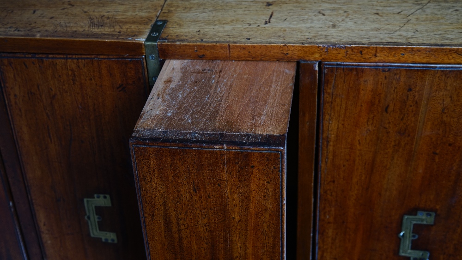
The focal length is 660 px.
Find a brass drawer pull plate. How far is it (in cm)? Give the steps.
Pixel: (96, 218)
Edges: (94, 194), (103, 241)
Span in the image = sqrt((103 - 94)^2 + (241 - 194)^2) = 48 px
Actual span: about 8.0 cm
Distance from the camera = focal length * actual span / span in the image = 660 * 8.0 / 48 = 110.0 cm
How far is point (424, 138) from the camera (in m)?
0.943
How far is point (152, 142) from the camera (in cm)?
81.7
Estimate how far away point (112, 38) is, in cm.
97.6
